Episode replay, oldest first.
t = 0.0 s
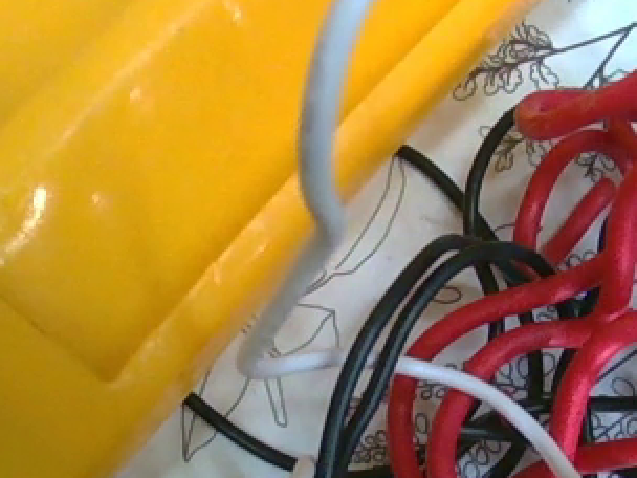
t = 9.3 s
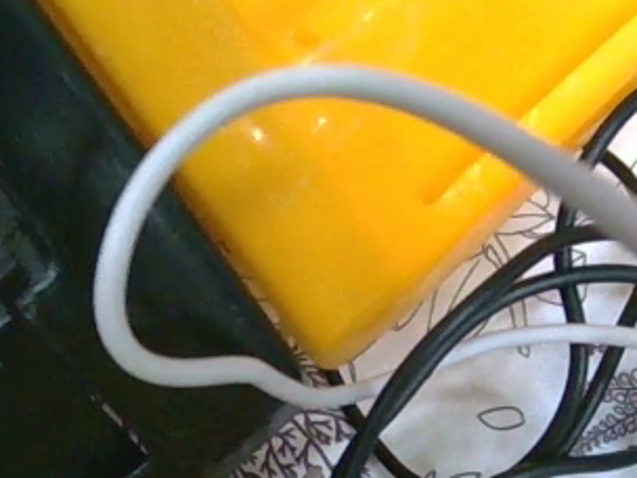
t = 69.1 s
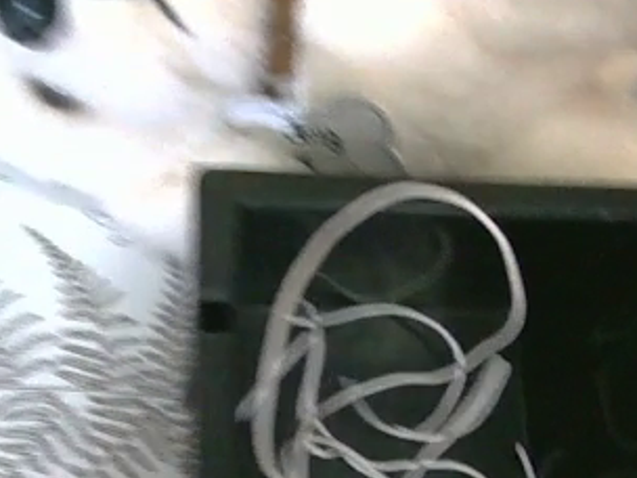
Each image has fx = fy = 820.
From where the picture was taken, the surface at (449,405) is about 252 mm away.
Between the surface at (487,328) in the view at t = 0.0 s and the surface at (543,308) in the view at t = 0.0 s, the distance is 8 mm.
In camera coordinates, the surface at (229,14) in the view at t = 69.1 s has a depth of 192 mm.
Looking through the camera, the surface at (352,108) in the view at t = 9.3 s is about 67 mm away.
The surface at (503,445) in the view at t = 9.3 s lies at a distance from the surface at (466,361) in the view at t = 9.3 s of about 11 mm.
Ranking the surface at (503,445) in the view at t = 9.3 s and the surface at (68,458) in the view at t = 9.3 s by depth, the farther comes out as the surface at (503,445) in the view at t = 9.3 s.
